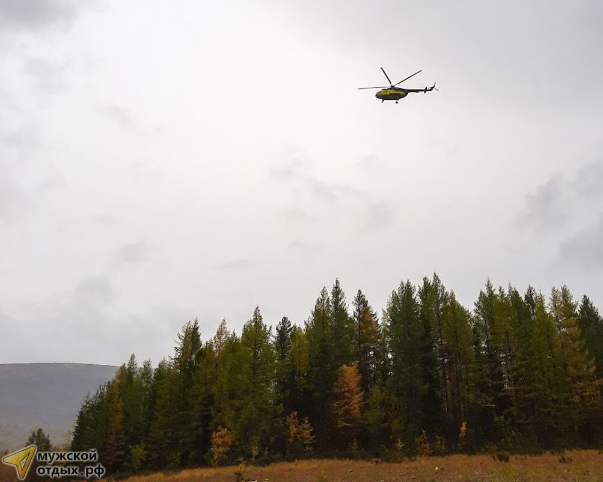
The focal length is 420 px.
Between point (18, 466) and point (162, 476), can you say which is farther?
point (162, 476)

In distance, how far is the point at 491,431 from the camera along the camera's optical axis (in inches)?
1576

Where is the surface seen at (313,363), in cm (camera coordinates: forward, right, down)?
(4503, 128, 1308)

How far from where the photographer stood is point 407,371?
40.7m

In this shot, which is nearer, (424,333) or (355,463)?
(355,463)

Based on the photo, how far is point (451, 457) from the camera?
3406 centimetres

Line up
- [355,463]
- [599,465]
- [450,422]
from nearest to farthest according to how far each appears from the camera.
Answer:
[599,465] → [355,463] → [450,422]

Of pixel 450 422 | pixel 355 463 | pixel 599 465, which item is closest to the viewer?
pixel 599 465

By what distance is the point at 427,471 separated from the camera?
28.2 meters

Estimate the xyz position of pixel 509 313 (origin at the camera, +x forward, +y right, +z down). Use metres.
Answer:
(43.56, 21.41, 7.46)

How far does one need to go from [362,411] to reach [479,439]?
10970mm

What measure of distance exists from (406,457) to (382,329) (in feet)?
54.0

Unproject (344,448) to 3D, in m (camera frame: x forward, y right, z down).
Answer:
(41.06, 4.14, 20.16)

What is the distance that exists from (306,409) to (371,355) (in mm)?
9836

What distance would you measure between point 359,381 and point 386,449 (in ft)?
23.9

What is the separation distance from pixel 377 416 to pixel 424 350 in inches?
316

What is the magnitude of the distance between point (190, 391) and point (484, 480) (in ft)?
104

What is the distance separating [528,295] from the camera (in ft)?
177

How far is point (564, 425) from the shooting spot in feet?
127

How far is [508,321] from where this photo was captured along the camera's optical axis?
140ft

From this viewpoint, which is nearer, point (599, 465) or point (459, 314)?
point (599, 465)

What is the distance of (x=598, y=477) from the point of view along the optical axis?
22.6 m

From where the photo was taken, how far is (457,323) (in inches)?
1681
